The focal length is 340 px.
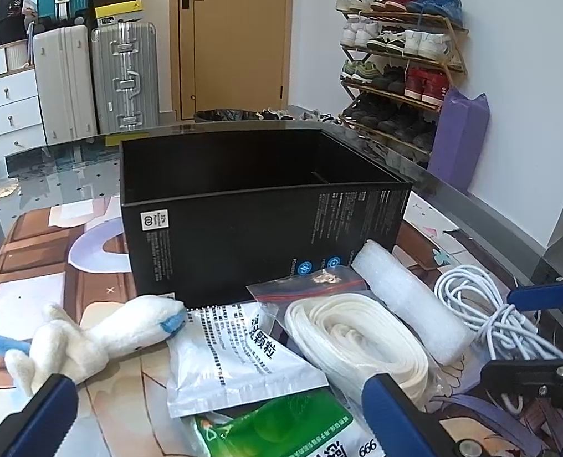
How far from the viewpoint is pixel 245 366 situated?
0.15 m

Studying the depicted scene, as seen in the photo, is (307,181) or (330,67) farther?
(330,67)

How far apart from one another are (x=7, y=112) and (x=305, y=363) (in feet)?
6.33

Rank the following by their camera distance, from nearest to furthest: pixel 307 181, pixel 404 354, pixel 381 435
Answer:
pixel 381 435 → pixel 404 354 → pixel 307 181

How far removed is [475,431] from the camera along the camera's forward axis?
13.9cm

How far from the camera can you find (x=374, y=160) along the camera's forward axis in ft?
0.80

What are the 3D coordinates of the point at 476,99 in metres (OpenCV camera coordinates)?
(0.927, -0.621, 1.322)

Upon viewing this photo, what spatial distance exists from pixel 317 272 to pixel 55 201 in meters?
0.27

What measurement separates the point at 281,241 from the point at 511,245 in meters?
0.32

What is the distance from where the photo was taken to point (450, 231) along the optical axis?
33.1 centimetres

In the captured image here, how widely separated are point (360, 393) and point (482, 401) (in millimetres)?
90

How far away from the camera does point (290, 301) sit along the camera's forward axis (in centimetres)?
18.7

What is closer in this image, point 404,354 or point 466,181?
point 404,354

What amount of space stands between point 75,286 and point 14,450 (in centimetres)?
16.7

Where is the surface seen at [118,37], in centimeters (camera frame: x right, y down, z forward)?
(-76.9, -102.3, 140.9)

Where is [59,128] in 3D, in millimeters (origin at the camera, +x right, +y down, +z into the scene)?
(-1140, -581, 1484)

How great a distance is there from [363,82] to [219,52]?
44.31 inches

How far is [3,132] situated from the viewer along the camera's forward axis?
4.293ft

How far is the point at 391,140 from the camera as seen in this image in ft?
5.76

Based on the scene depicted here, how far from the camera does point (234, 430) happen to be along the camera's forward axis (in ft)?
0.38

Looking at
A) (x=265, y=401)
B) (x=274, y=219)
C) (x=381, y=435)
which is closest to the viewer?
(x=381, y=435)

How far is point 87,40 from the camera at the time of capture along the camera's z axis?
134.3cm
